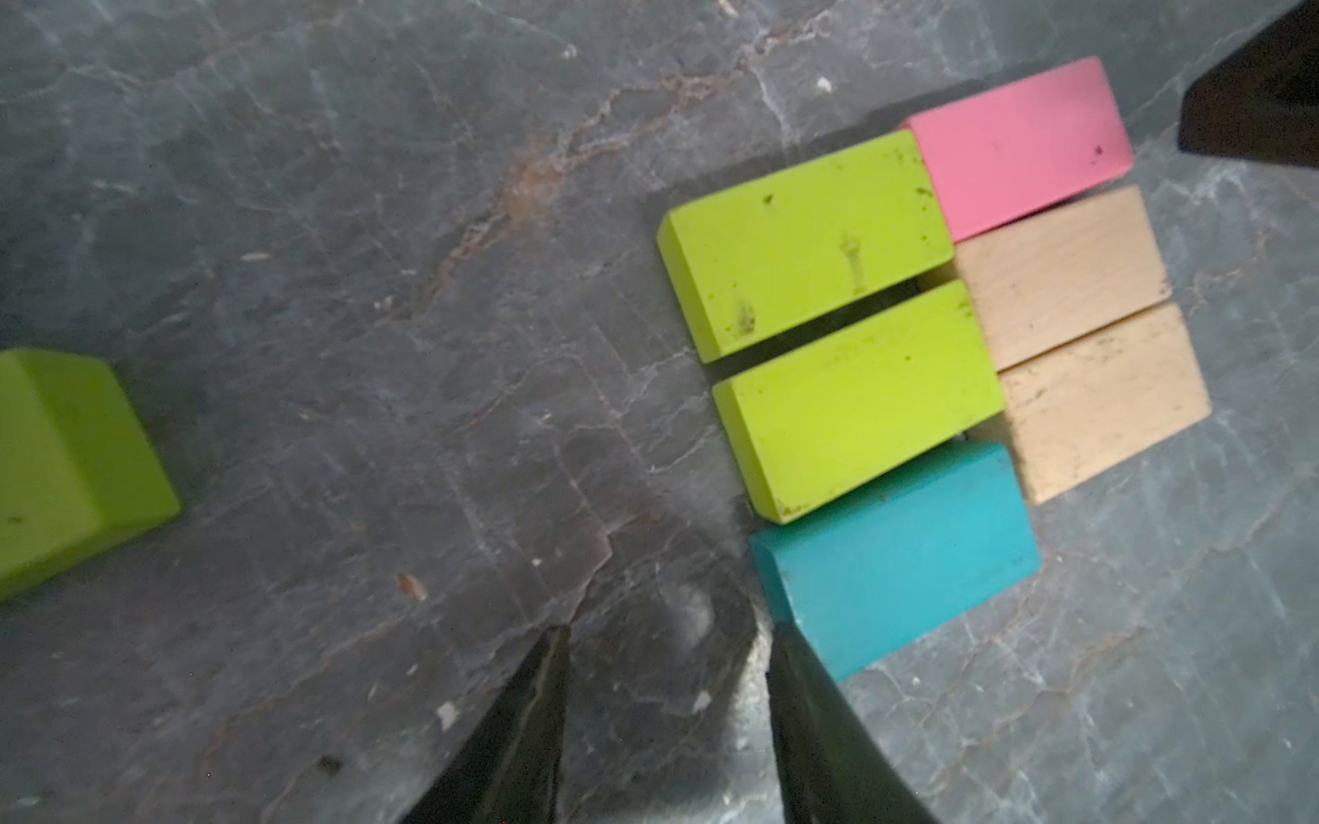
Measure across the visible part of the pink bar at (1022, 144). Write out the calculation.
Physical span ≈ 2.9 cm
Opposite edges: (1000, 87), (1047, 207)
Span in the image = √((1047 − 1000)² + (207 − 87)²) = 129 px
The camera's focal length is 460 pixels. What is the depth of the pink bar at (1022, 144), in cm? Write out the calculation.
Depth = focal length × physical span ÷ span in the image = 460 × 2.9 ÷ 129 = 10.3 cm
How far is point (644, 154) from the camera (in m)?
0.106
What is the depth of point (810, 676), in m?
0.078
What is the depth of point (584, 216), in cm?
10.2
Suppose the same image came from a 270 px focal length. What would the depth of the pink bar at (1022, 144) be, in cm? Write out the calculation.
Depth = focal length × physical span ÷ span in the image = 270 × 2.9 ÷ 129 = 6.1 cm
